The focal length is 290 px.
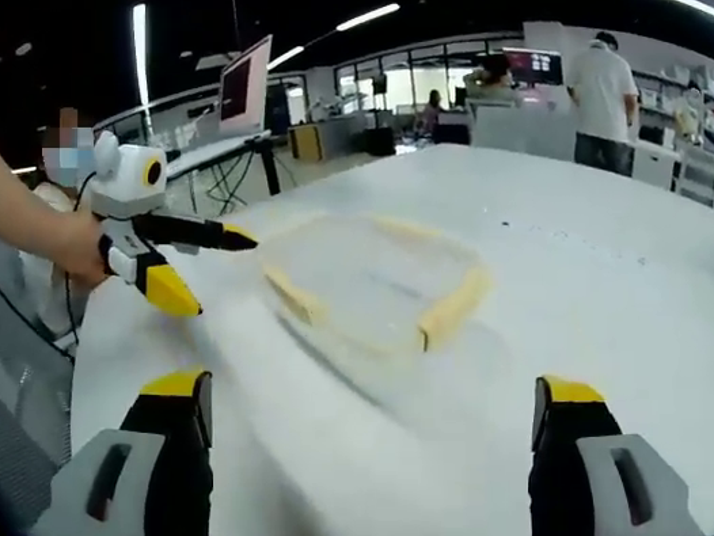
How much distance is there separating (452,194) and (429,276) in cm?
27.0

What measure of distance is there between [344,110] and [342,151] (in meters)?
0.991

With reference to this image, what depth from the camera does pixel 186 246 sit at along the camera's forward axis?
0.275 m

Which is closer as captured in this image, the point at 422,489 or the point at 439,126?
the point at 422,489

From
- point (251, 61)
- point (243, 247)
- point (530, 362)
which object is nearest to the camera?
point (530, 362)

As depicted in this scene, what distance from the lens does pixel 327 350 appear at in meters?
0.226

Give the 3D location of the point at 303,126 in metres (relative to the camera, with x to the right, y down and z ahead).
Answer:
(-0.940, -2.420, 4.489)

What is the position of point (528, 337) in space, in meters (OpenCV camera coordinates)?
(0.139, 0.058, 0.201)

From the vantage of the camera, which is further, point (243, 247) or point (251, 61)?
point (251, 61)

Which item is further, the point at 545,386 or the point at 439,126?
the point at 439,126

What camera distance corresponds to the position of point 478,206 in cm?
43.6

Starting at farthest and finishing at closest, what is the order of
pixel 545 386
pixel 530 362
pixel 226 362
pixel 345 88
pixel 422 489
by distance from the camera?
1. pixel 345 88
2. pixel 226 362
3. pixel 530 362
4. pixel 422 489
5. pixel 545 386

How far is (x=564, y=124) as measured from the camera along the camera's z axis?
2.897ft

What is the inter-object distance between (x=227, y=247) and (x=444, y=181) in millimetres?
464

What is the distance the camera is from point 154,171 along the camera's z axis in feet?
0.694

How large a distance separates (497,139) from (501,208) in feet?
2.821

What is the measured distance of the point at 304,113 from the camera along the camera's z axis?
5.144m

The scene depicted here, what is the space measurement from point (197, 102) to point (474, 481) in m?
6.107

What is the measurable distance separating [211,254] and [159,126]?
230.24 inches

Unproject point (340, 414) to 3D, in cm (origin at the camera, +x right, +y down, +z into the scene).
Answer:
(-1.2, 9.8, 17.5)

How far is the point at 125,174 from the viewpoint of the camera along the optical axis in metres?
0.180

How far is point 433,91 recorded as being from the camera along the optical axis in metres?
4.088

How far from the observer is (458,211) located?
0.432 metres
